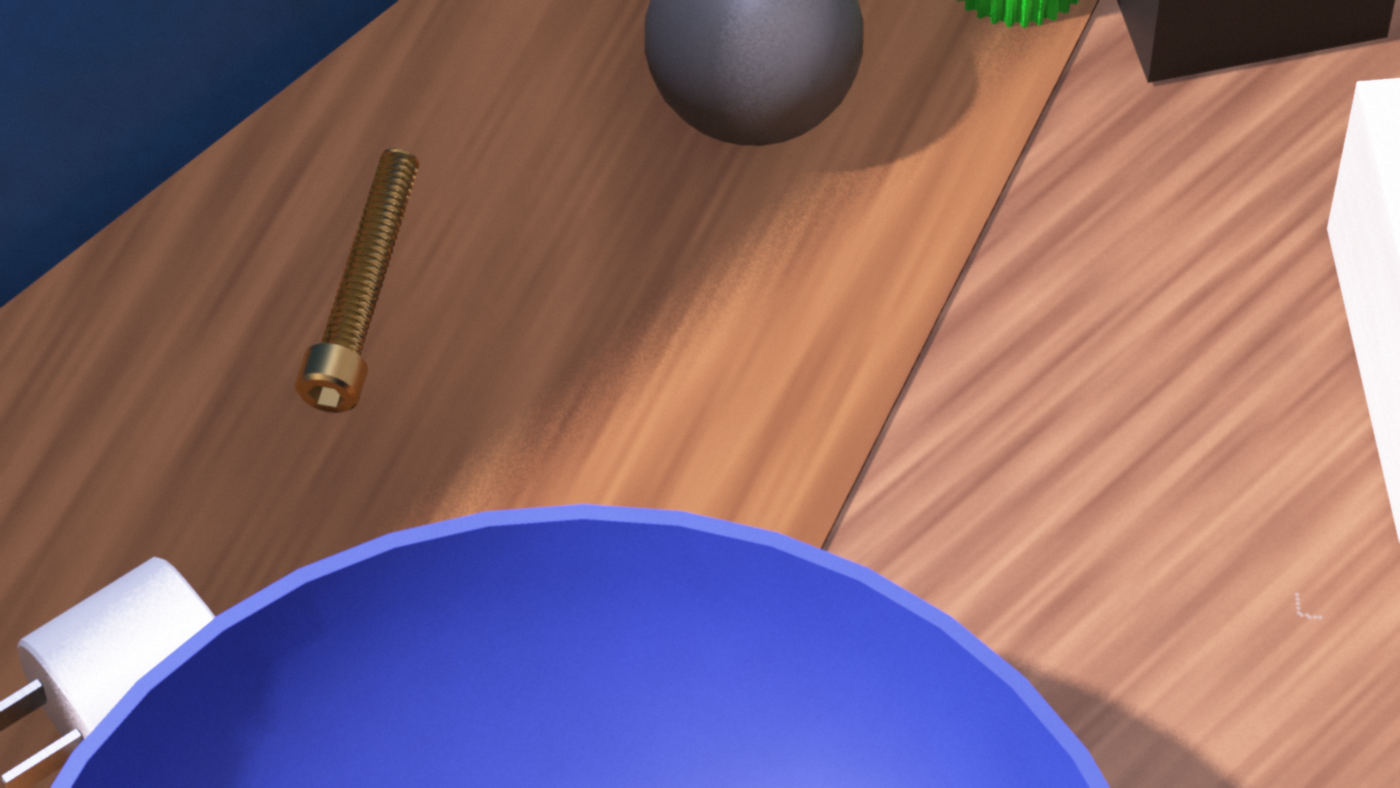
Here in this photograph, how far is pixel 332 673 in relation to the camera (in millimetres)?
723

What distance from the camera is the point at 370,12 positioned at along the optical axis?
84.4cm

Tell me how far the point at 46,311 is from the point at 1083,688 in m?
0.212

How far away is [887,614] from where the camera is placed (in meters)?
0.713

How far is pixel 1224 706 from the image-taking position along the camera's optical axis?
29.90 inches

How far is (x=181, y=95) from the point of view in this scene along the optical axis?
810 millimetres

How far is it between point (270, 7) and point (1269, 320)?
0.663 ft

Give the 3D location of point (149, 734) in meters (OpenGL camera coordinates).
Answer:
(-0.092, -0.057, -0.704)

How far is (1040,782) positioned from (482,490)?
13.6 cm

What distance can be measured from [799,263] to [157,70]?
128 millimetres

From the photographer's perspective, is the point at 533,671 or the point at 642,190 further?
the point at 642,190

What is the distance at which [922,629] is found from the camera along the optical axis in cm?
71.0

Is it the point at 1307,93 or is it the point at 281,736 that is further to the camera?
the point at 1307,93

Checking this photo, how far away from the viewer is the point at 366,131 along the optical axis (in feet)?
2.727

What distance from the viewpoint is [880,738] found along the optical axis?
0.722 meters

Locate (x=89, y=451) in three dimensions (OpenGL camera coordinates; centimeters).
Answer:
(-11.5, -1.1, -78.9)
